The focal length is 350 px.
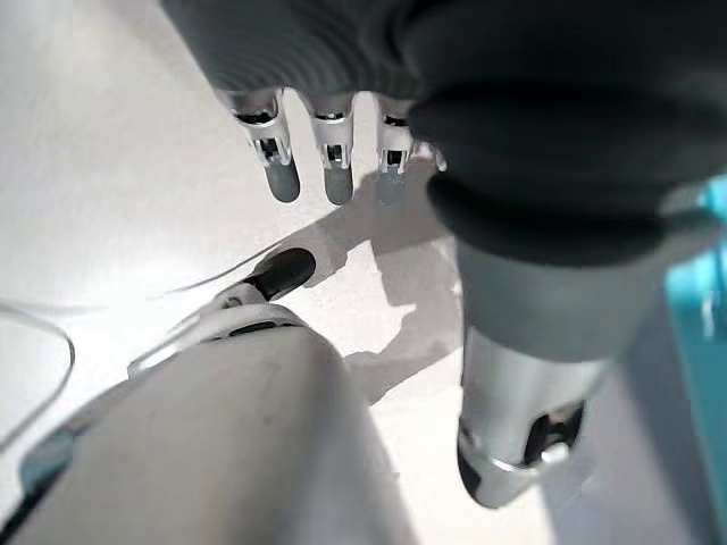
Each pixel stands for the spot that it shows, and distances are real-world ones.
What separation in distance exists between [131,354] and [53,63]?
0.498 metres

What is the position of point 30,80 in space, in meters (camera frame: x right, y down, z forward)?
(-0.531, -0.357, 0.570)

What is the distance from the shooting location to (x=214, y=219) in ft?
2.139

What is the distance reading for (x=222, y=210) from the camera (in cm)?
65.4

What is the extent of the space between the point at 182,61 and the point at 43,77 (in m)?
0.217

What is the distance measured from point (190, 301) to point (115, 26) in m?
0.477

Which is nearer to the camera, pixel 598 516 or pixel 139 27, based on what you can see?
pixel 139 27

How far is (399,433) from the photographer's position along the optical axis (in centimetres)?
78.0

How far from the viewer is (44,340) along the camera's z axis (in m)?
0.588

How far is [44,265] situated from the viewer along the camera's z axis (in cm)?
58.4

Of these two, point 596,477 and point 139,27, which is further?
point 596,477

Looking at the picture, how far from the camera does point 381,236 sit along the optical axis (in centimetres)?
73.0

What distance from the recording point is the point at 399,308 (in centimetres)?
75.2

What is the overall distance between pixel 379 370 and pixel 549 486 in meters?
0.548

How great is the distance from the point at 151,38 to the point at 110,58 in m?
0.077

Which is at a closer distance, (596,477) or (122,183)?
(122,183)

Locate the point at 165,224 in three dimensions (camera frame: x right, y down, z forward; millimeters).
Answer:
(-345, -136, 632)

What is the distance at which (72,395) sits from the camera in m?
0.604

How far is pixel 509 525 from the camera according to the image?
0.861 meters

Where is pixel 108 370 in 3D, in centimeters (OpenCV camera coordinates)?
(-43.6, 12.4, 61.8)

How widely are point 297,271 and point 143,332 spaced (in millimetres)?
291
